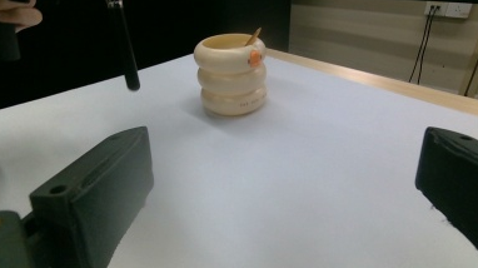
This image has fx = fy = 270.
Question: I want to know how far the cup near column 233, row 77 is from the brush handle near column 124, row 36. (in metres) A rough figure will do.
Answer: approx. 0.16 m

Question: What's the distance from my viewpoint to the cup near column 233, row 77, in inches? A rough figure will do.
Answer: approx. 14 in

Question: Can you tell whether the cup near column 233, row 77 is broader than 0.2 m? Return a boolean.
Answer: false

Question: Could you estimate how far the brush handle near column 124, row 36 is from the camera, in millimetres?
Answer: approx. 233 mm

